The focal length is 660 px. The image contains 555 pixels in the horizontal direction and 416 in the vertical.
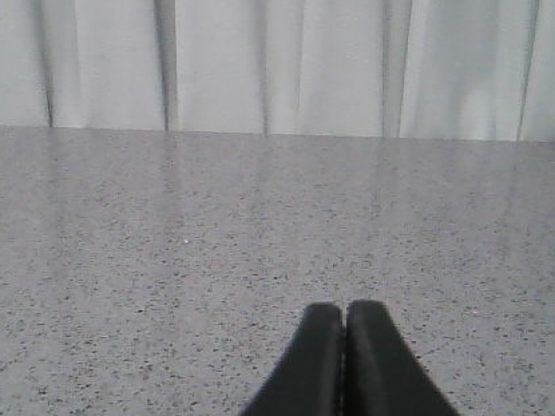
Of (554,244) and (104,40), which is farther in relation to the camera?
(104,40)

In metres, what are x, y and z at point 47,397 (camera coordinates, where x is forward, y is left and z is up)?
(0.313, 0.104, -0.086)

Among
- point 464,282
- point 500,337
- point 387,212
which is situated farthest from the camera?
point 387,212

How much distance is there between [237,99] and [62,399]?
19.27 inches

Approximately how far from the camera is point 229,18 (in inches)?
28.25

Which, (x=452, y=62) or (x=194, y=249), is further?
(x=452, y=62)

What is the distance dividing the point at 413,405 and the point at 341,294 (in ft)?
1.058

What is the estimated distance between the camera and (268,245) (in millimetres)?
472

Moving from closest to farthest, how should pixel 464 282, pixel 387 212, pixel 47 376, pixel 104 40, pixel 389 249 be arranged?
pixel 47 376
pixel 464 282
pixel 389 249
pixel 387 212
pixel 104 40

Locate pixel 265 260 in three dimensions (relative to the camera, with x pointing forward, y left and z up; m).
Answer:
(0.450, 0.008, -0.035)

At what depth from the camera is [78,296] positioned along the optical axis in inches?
15.78

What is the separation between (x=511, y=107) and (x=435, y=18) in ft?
0.474

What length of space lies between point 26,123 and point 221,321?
1.633 ft

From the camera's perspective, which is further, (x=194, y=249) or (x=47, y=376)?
(x=194, y=249)

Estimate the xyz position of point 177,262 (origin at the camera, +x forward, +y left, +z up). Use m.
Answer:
(0.444, 0.066, -0.036)

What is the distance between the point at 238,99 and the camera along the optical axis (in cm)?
75.1

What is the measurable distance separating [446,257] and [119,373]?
23.5cm

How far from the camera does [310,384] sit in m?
0.089

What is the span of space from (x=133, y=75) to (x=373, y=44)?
0.889ft

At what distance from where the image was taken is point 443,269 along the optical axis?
0.440 m

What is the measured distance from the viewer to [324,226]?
1.659 feet

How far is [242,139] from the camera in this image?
73.0 cm

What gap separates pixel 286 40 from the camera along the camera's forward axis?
0.734 meters
